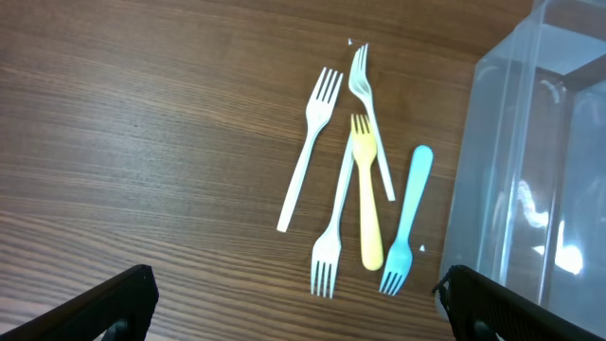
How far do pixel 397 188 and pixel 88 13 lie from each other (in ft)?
1.201

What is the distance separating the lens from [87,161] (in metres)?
0.292

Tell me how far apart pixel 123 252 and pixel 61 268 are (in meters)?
0.055

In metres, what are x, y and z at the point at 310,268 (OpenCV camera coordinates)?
(0.007, 0.095, 0.298)

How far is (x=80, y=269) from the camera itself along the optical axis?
10.97 inches

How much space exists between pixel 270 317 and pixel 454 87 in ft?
1.018

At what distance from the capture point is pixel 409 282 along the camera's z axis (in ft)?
1.002

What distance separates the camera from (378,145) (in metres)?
0.321

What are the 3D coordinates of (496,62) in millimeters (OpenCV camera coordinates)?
(193, -109, 304)

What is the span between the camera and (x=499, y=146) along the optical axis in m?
0.277

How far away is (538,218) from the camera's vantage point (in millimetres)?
328

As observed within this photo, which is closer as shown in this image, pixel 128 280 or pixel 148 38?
pixel 128 280

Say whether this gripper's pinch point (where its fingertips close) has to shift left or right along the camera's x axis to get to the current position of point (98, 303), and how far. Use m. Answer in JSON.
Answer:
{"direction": "left", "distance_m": 0.046}

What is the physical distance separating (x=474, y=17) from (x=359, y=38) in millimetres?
144

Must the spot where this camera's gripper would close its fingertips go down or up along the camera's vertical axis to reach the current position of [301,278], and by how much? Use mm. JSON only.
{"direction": "down", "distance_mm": 70}

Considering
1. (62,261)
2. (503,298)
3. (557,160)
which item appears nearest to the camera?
(503,298)

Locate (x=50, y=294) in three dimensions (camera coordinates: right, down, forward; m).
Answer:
(-0.227, 0.111, 0.274)

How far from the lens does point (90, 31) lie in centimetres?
31.1

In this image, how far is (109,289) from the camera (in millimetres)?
75

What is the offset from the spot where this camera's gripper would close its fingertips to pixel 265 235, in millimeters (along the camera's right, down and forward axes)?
(-35, 29, 203)

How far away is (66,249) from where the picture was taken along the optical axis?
11.02 inches

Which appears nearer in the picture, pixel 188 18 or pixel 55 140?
pixel 55 140

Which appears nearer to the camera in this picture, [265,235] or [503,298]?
[503,298]

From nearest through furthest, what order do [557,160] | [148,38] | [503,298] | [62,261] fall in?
[503,298], [62,261], [148,38], [557,160]

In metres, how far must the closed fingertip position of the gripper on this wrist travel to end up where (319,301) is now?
0.220

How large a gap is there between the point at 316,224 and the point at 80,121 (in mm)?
252

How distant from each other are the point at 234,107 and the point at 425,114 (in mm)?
204
